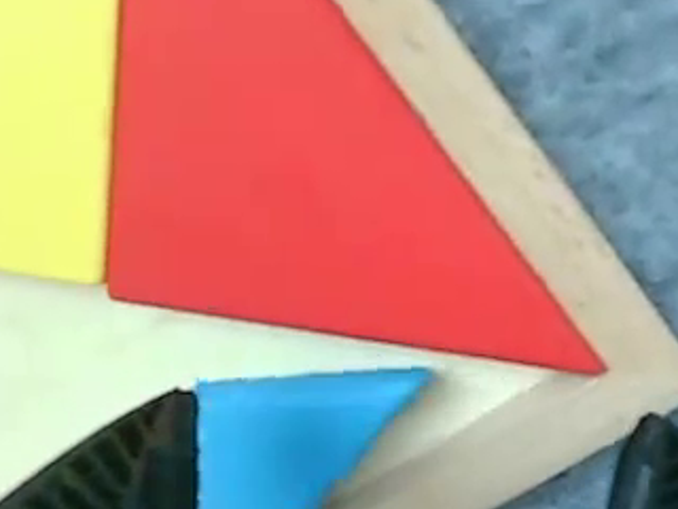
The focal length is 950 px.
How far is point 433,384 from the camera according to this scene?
14.3cm

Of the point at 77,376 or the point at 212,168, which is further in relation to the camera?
the point at 77,376

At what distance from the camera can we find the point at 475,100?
120mm

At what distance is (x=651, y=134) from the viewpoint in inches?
5.06

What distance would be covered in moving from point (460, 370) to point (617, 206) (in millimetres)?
32

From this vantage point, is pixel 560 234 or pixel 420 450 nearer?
pixel 560 234

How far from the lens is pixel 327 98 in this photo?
0.121 m

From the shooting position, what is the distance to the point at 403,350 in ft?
0.463

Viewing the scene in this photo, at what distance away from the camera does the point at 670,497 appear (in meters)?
0.105

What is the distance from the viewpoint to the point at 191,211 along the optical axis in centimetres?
12.9

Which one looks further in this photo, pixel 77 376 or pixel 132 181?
pixel 77 376

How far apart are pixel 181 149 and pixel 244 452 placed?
0.045m

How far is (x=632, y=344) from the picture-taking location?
130mm

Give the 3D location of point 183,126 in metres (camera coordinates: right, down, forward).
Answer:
(-0.020, -0.017, 0.124)

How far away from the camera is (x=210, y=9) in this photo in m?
0.118

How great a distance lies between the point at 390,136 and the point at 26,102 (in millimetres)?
49

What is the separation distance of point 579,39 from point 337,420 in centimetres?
6.1

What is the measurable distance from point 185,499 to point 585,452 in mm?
58

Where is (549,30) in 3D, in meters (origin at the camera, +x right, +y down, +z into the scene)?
(0.027, -0.029, 0.125)

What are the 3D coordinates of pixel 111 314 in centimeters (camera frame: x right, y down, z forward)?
(-3.5, 0.9, 14.4)
